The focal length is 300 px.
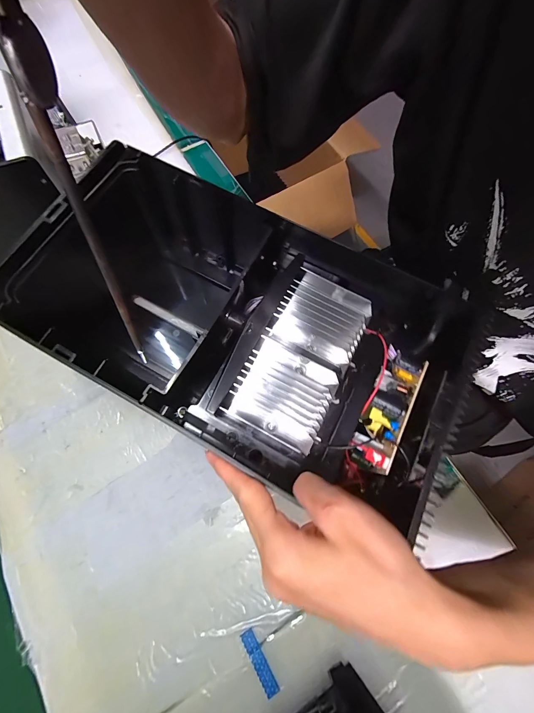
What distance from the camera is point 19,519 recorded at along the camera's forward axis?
0.967 ft

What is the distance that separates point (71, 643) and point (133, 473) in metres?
0.143

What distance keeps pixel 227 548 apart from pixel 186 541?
0.041 metres

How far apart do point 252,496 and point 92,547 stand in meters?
0.212

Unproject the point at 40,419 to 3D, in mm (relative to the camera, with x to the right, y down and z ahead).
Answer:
(-247, 66, 319)

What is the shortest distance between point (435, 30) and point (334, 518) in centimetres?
28.7

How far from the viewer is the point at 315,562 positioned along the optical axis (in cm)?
16.0

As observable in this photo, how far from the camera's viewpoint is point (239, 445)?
23.6 cm

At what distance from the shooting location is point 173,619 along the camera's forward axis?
282mm

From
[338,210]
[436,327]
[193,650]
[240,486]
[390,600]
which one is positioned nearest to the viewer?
[390,600]

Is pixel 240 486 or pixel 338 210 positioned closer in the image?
pixel 240 486

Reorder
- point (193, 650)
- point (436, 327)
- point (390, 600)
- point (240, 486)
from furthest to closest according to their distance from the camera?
point (193, 650) → point (436, 327) → point (240, 486) → point (390, 600)

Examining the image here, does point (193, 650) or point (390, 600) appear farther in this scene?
point (193, 650)

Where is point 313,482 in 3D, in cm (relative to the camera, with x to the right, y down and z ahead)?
(2.7, 7.5, 18.8)

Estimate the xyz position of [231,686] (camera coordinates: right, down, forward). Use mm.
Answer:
(-32, 279, 272)

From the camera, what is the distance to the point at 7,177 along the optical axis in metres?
0.248

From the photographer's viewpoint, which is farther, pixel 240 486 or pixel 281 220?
pixel 281 220

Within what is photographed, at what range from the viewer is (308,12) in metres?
0.182

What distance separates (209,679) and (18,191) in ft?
1.528

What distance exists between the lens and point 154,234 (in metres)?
0.363

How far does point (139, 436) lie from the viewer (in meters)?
0.324

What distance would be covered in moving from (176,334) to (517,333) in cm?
32.1

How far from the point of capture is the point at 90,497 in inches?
11.94
